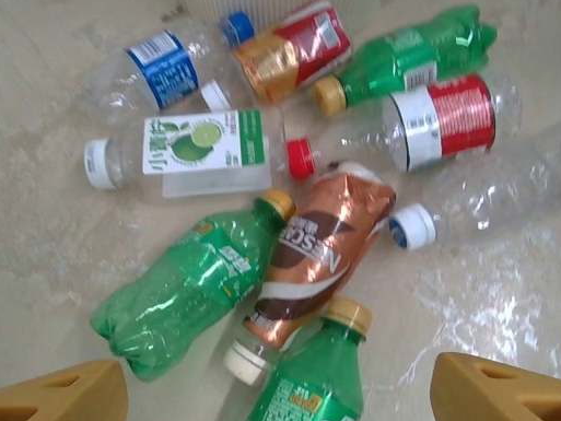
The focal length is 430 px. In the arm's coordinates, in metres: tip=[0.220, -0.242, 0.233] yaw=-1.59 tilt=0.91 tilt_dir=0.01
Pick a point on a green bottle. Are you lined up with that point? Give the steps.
Green bottle: at (303, 407)
Spot straight below the gripper: (284, 404)
Offset right in the picture ~ 0.010 m
Offset up in the picture ~ -0.002 m
Picture right, in the arm's axes = (cos(yaw), sin(yaw)) = (cos(-1.59), sin(-1.59)) = (-0.019, -1.000)
Picture up, in the arm's axes = (-sin(yaw), cos(yaw)) = (1.000, -0.019)
Move = offset right * picture right + offset up * picture up = 0.010 * (-0.019, -1.000) + (-0.002) * (1.000, -0.019) = (-0.002, -0.010) m
Goal = tip + move = (0.220, -0.242) + (-0.002, -0.010) = (0.218, -0.252) m
Length of the move = sqrt((-0.002)**2 + (-0.010)**2) = 0.010 m
Lined up (within 0.02 m)? 0.010 < 0.02, so yes
